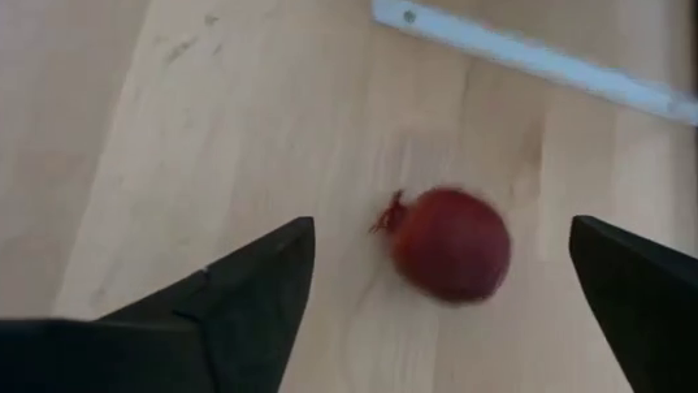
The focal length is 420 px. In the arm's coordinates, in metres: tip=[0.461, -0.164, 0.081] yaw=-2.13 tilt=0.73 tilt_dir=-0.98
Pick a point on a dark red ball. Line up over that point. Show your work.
Dark red ball: at (452, 243)
Where the gripper would land: (367, 253)
Offset right in the picture ~ 0.019 m
Offset up in the picture ~ 0.001 m
Picture right, in the arm's axes = (cos(yaw), sin(yaw)) = (cos(-2.13), sin(-2.13)) = (-0.531, -0.848)
Picture up, in the arm's axes = (-sin(yaw), cos(yaw)) = (0.848, -0.531)
Move = offset right * picture right + offset up * picture up = 0.019 * (-0.531, -0.848) + 0.001 * (0.848, -0.531) = (-0.009, -0.017) m
Target = tip + move = (0.461, -0.164) + (-0.009, -0.017) = (0.452, -0.181) m
Length of the move = sqrt((-0.009)**2 + (-0.017)**2) = 0.019 m
Lined up to begin with (within 0.02 m)? 0.019 < 0.02, so yes
